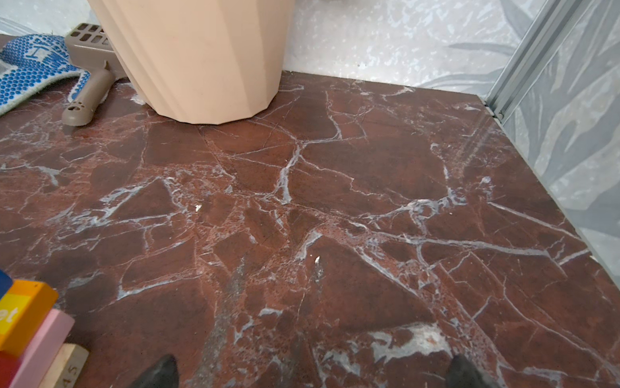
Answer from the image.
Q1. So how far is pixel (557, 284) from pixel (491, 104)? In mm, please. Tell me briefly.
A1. The actual distance between pixel (557, 284) and pixel (491, 104) is close to 319 millimetres.

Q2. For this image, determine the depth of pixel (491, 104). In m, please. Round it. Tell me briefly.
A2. The camera is separated from pixel (491, 104) by 0.44 metres.

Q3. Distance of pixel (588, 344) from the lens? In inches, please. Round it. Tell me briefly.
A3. The distance between the lens and pixel (588, 344) is 7 inches.

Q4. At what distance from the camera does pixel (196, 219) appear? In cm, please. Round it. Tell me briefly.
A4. The camera is separated from pixel (196, 219) by 21 centimetres.

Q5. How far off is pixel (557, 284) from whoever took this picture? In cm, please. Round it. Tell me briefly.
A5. The camera sees pixel (557, 284) at a depth of 21 centimetres.

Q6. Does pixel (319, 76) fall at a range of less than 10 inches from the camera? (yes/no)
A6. No.

